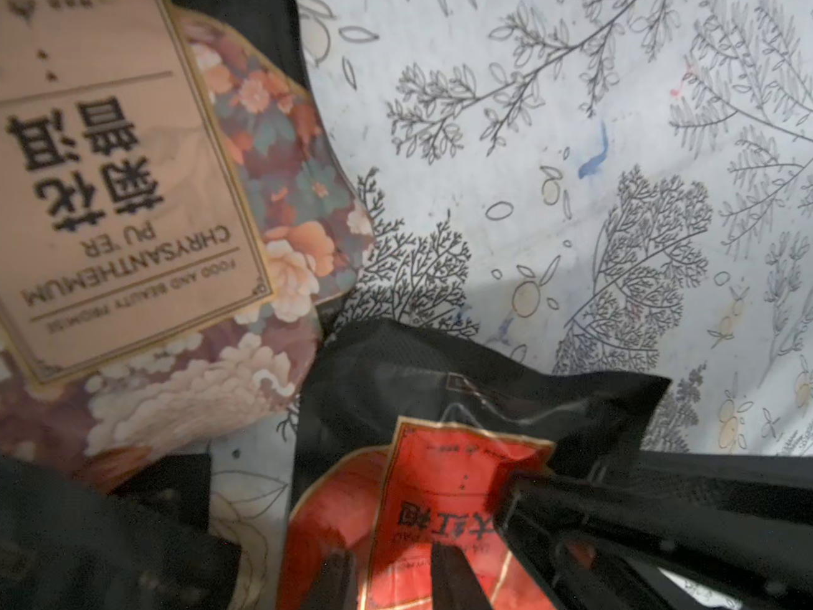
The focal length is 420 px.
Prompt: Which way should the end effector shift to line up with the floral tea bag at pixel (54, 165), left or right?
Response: Left.

